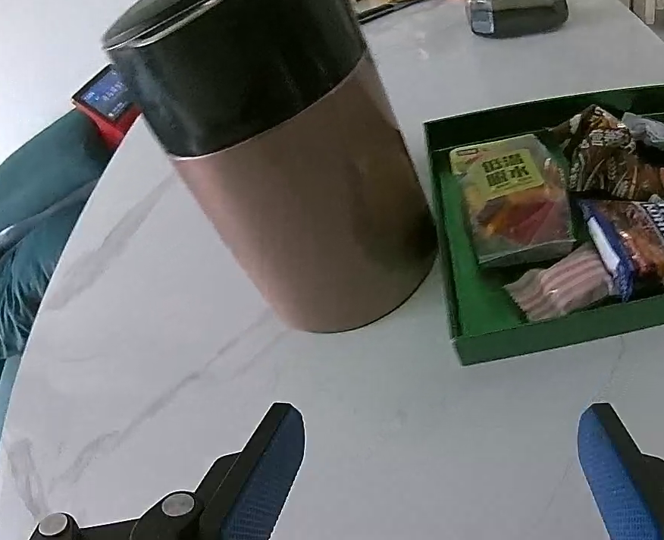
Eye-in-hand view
From this vantage point, how far off is point column 159, row 28?
A. 9.5 centimetres B. 17.1 centimetres C. 5.3 centimetres

B.

closer one? point column 222, row 445 / point column 452, row 504
A. point column 452, row 504 B. point column 222, row 445

A.

Estimate, in the real 3D scene, the distance from point column 510, row 308 to point column 159, row 28.
A. 42.2 centimetres B. 15.6 centimetres C. 25.7 centimetres

C.

From this vantage point, how far off is point column 354, row 158?
A. 48.2 centimetres B. 24.6 centimetres C. 12.5 centimetres D. 6.4 centimetres

B.

